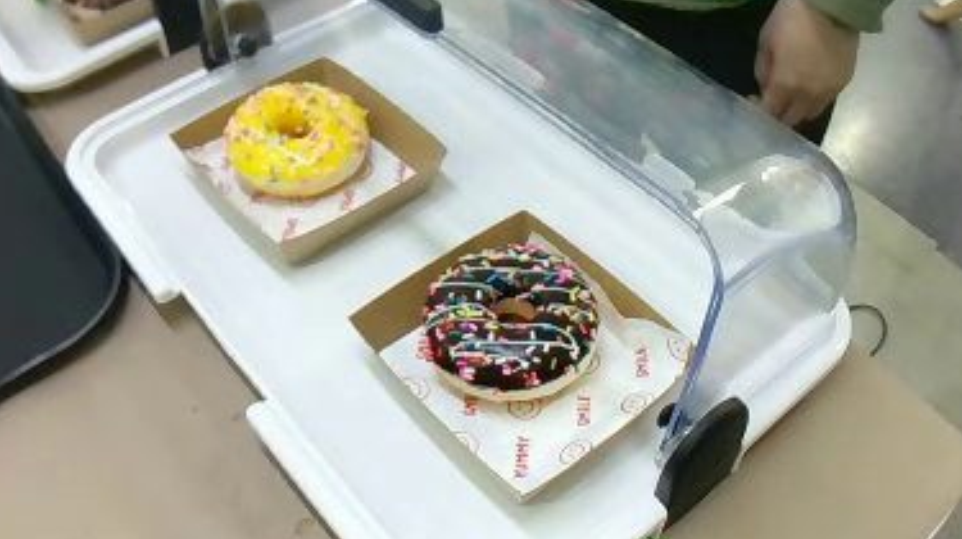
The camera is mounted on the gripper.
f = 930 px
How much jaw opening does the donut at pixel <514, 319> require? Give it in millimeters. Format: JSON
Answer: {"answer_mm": 90}
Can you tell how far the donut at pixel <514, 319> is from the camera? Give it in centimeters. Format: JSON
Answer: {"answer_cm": 47.8}
